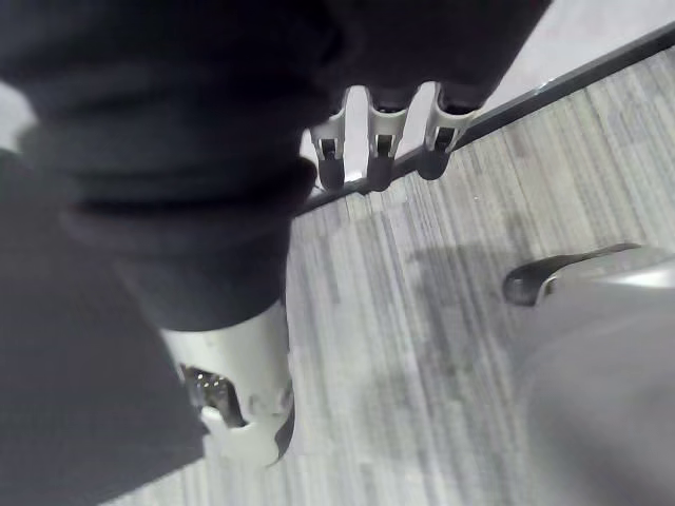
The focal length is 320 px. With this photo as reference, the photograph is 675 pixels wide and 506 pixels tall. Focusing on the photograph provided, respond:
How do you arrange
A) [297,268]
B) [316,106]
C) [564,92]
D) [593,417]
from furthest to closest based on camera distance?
[297,268] → [564,92] → [593,417] → [316,106]

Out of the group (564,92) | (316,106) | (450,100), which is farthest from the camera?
(564,92)

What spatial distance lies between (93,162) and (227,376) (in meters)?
0.045

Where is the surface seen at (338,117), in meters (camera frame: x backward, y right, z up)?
(-0.124, 0.003, 0.057)

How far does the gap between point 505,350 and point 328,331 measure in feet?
1.151

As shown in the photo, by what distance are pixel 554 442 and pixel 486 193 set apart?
0.514 meters

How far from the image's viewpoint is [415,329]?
63.5 cm

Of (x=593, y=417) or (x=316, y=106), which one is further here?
(x=593, y=417)

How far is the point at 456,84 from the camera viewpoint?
0.284 feet

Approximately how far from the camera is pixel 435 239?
0.645 m

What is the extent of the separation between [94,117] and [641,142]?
749 mm

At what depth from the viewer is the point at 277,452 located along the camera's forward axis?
8.5cm

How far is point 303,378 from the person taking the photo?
0.727 m

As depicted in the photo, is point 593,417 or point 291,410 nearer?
point 291,410

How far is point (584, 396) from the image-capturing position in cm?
18.1

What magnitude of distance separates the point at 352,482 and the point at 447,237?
530 mm

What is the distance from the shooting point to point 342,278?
725mm

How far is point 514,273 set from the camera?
56.6cm

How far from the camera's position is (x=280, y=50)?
47 millimetres

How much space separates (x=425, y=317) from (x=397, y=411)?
0.193 meters

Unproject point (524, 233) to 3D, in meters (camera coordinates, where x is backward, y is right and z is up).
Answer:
(-0.577, 0.355, 0.053)

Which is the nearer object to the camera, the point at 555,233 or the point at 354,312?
the point at 555,233

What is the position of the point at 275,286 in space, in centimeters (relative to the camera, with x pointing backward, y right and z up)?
(-6.5, -1.1, -0.5)
